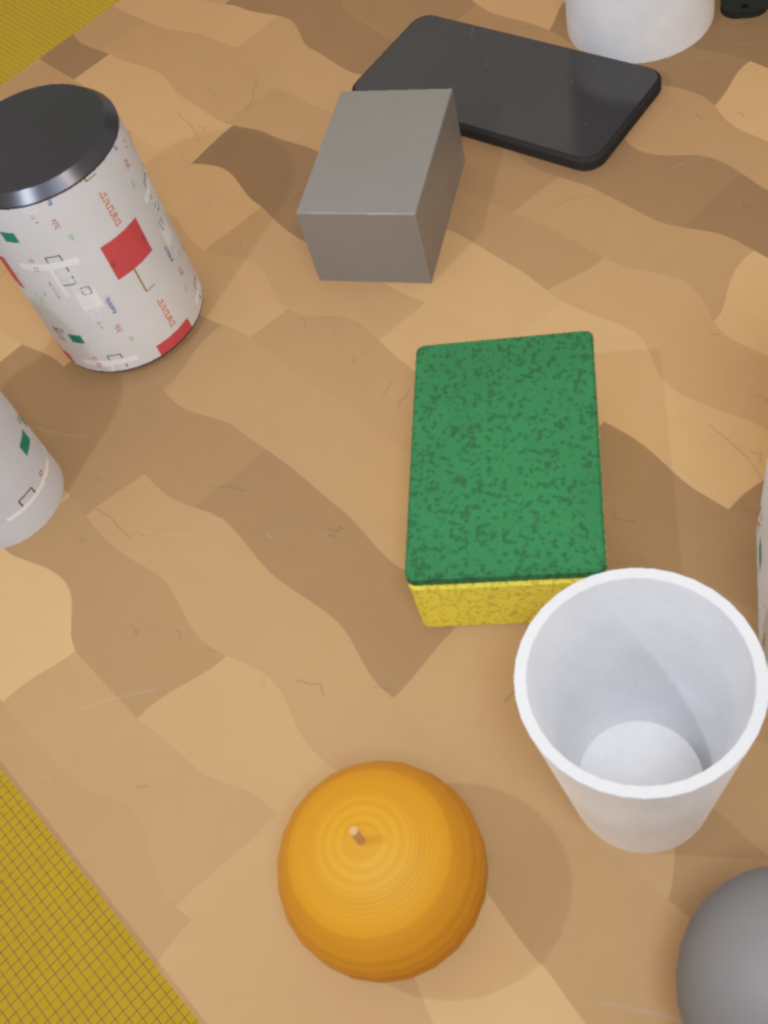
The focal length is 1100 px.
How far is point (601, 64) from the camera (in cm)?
55.5
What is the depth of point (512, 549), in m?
0.380
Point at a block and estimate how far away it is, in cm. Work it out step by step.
Location: (383, 186)
Endpoints: (377, 281), (383, 90)
Span in the image = sqrt((383 - 377)^2 + (281 - 90)^2) = 191 px
Real span: about 9.3 cm
Depth = focal length * real span / span in the image = 1100 * 9.3 / 191 = 53.6 cm
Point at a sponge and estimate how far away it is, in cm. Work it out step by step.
Location: (503, 477)
Endpoints: (492, 339), (509, 623)
Span in the image = sqrt((509 - 492)^2 + (623 - 339)^2) = 285 px
Real span: about 11.2 cm
Depth = focal length * real span / span in the image = 1100 * 11.2 / 285 = 43.2 cm
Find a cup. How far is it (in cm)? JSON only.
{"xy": [641, 701], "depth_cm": 36.4}
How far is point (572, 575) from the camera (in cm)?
37.3
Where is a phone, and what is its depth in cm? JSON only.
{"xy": [520, 89], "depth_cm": 55.8}
